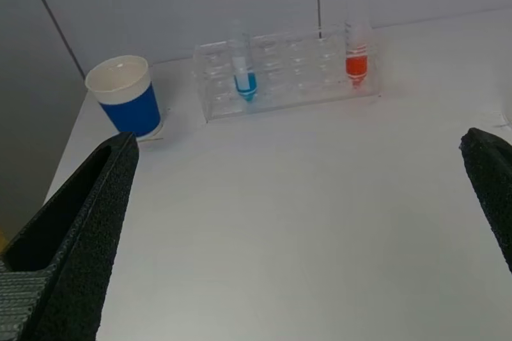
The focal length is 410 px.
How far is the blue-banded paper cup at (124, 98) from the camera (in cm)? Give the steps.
Real span ~ 6.4 cm
Edge pixels: (100, 104), (153, 92)
Apparent span = sqrt((153 - 100)**2 + (104 - 92)**2) = 54 px
Distance from the camera = focal length * real span / apparent span = 410 * 6.4 / 54 = 48.6 cm
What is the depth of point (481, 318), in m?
0.330
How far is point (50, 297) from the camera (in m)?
0.070
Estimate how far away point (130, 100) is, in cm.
49.5
